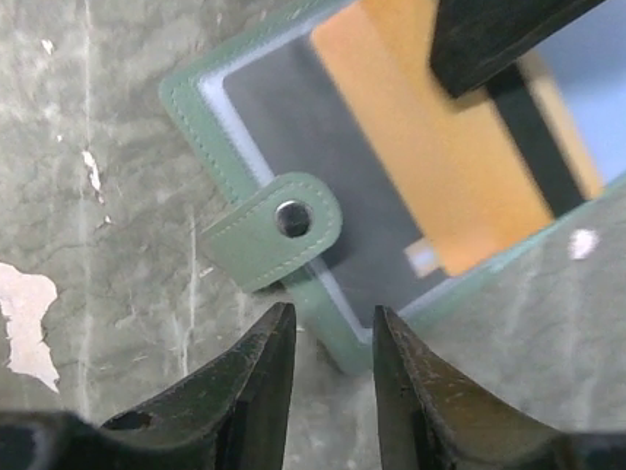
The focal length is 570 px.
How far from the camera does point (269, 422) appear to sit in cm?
10.1

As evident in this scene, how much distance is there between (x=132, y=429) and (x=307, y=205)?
0.082m

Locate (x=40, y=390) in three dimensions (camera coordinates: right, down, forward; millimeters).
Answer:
(-78, 44, 164)

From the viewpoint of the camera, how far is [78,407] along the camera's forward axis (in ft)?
0.546

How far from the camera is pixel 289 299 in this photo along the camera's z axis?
0.574 ft

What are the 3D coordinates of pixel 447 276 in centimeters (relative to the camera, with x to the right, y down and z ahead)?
(4.2, 1.3, 17.9)

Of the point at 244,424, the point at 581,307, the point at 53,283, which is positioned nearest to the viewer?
the point at 244,424

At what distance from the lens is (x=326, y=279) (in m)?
0.172

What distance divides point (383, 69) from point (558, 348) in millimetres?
112

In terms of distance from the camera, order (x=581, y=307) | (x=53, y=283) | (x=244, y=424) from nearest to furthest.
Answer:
(x=244, y=424), (x=53, y=283), (x=581, y=307)

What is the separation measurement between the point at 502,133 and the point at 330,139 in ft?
0.168

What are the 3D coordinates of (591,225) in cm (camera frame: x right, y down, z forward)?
(9.6, -0.3, 19.2)

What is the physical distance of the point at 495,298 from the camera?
0.614 feet

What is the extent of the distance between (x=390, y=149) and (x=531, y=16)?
53 mm

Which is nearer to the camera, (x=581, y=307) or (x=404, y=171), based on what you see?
(x=404, y=171)

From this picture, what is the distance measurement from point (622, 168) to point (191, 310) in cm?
14.2

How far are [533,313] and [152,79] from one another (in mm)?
142

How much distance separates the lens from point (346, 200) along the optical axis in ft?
0.559

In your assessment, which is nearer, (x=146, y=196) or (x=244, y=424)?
(x=244, y=424)

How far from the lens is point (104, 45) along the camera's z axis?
0.532 ft

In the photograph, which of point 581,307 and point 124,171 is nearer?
point 124,171

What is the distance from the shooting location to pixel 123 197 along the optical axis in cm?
16.5

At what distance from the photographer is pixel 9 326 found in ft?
0.531
